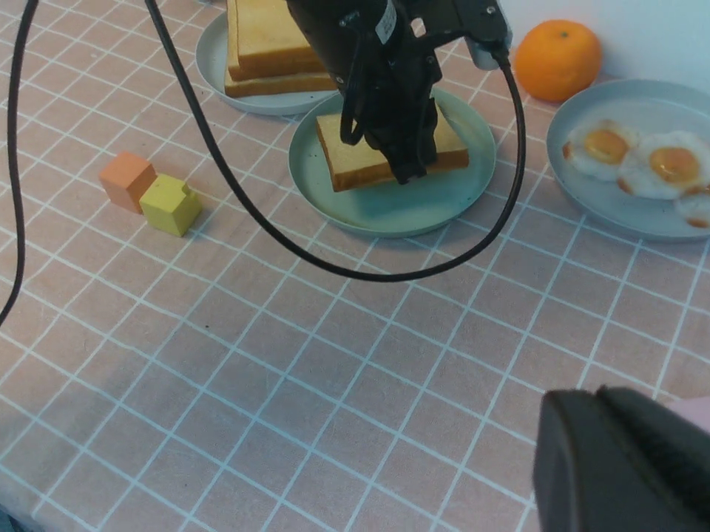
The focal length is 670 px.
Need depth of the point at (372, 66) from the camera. 17.4 inches
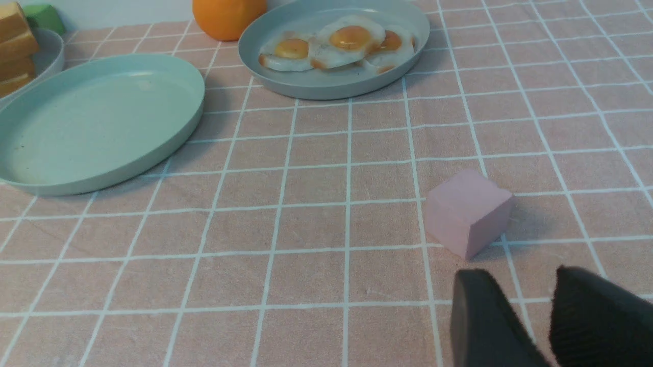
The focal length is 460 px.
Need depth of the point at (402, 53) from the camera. 17.5 inches
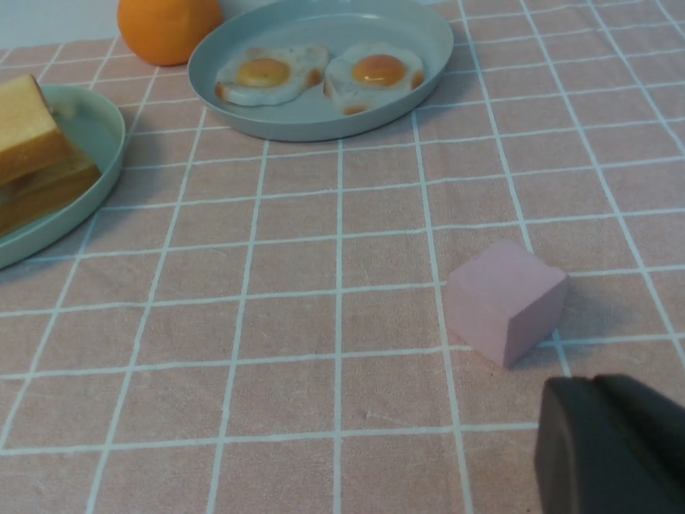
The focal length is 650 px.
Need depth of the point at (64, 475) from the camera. 10.3 inches
